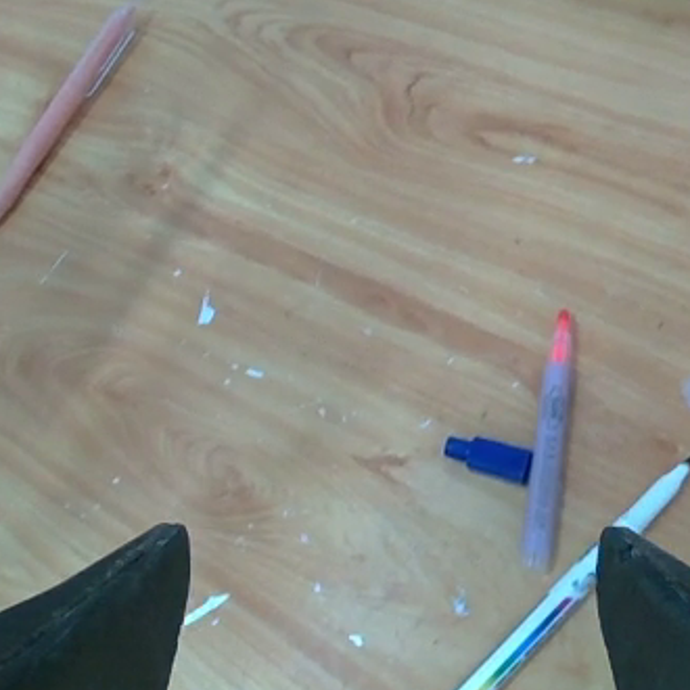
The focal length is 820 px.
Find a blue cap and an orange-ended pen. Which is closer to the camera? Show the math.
Blue cap: pixel (490, 456), depth ≈ 31.3 cm
Orange-ended pen: pixel (107, 44), depth ≈ 42.7 cm
Depths: 31.3 < 42.7
Closer to the camera: blue cap
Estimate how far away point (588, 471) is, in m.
0.313
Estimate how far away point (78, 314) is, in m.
0.396
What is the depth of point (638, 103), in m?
0.353
